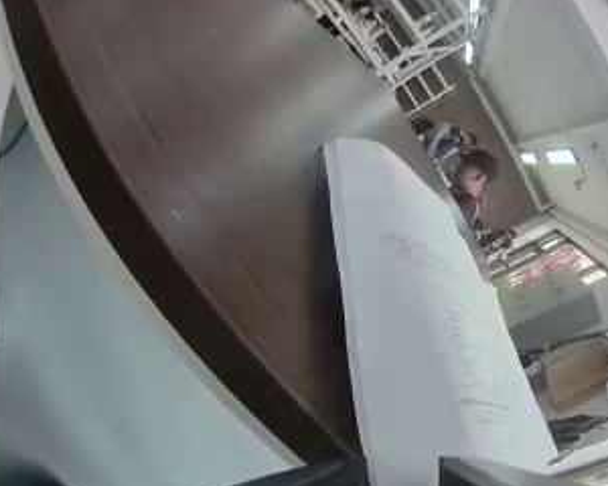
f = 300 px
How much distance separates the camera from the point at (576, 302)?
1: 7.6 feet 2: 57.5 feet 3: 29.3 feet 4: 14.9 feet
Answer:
1: 7.6 feet
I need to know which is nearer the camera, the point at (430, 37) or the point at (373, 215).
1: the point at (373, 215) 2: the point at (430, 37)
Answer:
1: the point at (373, 215)
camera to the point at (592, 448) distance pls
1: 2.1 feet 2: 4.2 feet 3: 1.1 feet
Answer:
2: 4.2 feet
